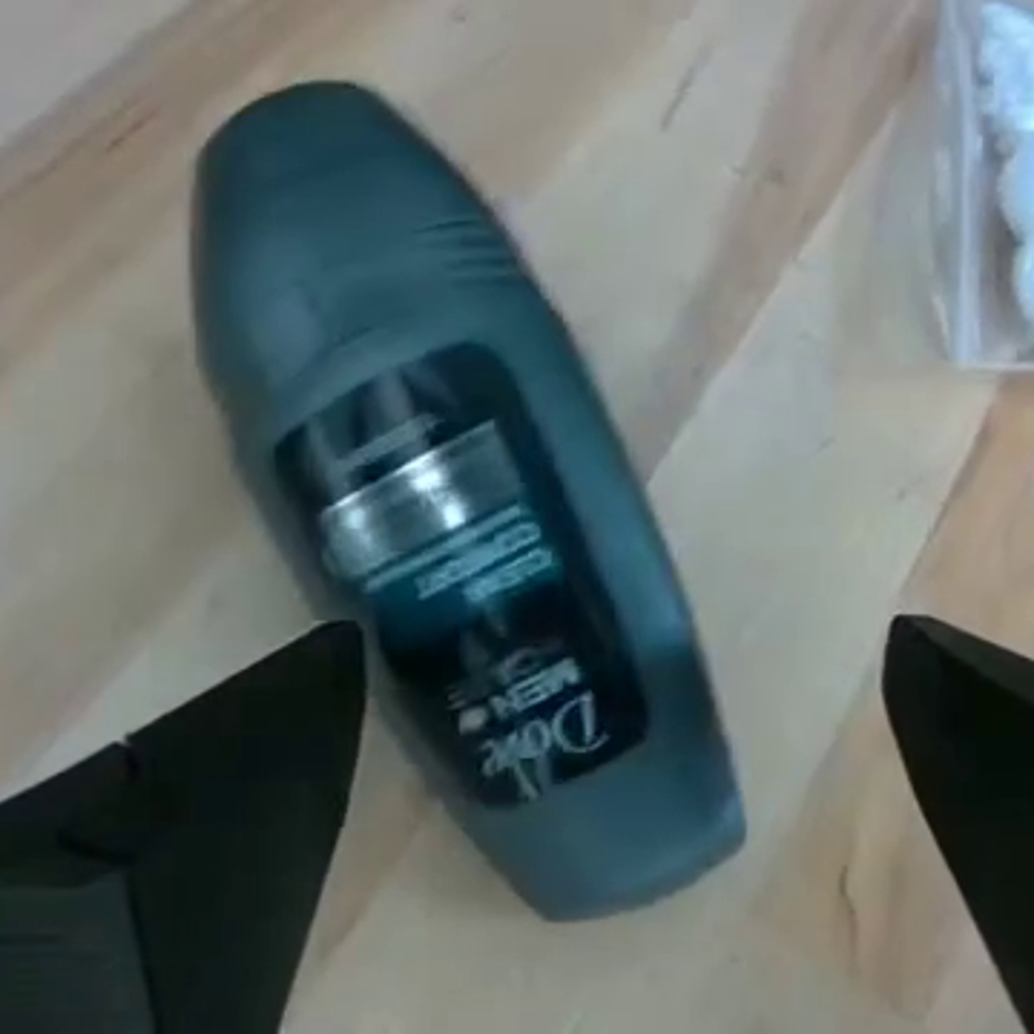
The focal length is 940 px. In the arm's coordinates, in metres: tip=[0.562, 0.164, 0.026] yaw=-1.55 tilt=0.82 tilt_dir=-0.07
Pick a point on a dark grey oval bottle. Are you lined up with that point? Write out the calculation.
Dark grey oval bottle: at (455, 653)
Going straight down, the gripper lands at: (648, 669)
Error right in the picture ≈ -0.023 m
Error up in the picture ≈ -0.002 m
Picture right, in the arm's axes = (cos(yaw), sin(yaw)) = (cos(-1.55), sin(-1.55)) = (0.021, -1.000)
Picture up, in the arm's axes = (-sin(yaw), cos(yaw)) = (1.000, 0.021)
Move = error right · picture right + error up · picture up = -0.023 · (0.021, -1.000) + (-0.002) · (1.000, 0.021) = (-0.002, 0.023) m
Target = tip + move = (0.562, 0.164) + (-0.002, 0.023) = (0.560, 0.187) m
Distance to move = √((-0.002)² + 0.023²) = 0.023 m
Lined up (within 0.02 m)? 0.023 ≥ 0.02, so no
